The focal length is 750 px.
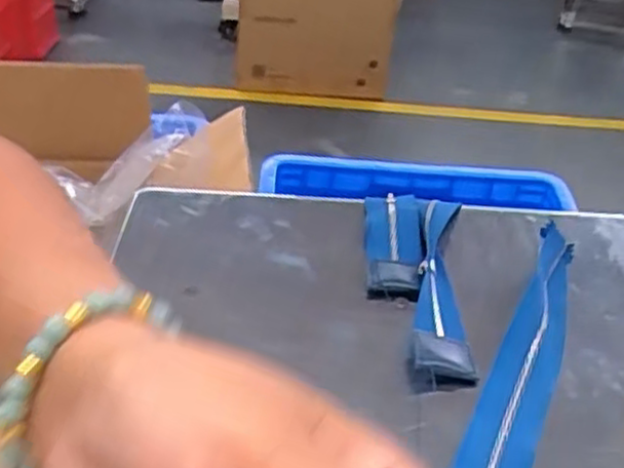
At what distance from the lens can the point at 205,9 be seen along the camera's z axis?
2.822m

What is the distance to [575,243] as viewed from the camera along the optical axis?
475 millimetres

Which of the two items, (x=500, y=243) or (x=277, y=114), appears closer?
(x=500, y=243)

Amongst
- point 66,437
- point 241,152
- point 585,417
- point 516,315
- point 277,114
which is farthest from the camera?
point 277,114

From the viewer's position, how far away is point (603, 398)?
1.251ft

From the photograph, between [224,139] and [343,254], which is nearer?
[343,254]

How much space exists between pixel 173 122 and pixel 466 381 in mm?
613

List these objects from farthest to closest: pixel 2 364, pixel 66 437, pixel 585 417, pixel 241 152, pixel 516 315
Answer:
pixel 241 152 → pixel 516 315 → pixel 585 417 → pixel 2 364 → pixel 66 437

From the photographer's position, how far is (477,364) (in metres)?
0.389

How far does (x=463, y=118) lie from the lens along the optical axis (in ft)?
8.442

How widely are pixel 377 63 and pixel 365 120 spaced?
0.201m

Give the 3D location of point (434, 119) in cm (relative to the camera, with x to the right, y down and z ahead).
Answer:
(41.9, -39.1, 255.4)

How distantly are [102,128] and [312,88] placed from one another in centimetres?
163.6

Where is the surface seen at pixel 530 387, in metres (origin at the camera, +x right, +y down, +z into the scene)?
(0.111, 0.078, 0.380)

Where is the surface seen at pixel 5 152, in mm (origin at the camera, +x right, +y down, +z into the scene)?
(-142, -38, 344)

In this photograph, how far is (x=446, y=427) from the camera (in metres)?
0.362

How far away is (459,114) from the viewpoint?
100.26 inches

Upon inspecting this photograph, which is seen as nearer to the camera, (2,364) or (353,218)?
(2,364)

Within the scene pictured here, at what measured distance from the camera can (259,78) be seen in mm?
2358

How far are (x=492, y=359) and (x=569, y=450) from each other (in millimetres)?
61

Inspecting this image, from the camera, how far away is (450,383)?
1.249ft

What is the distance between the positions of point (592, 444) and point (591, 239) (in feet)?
0.568
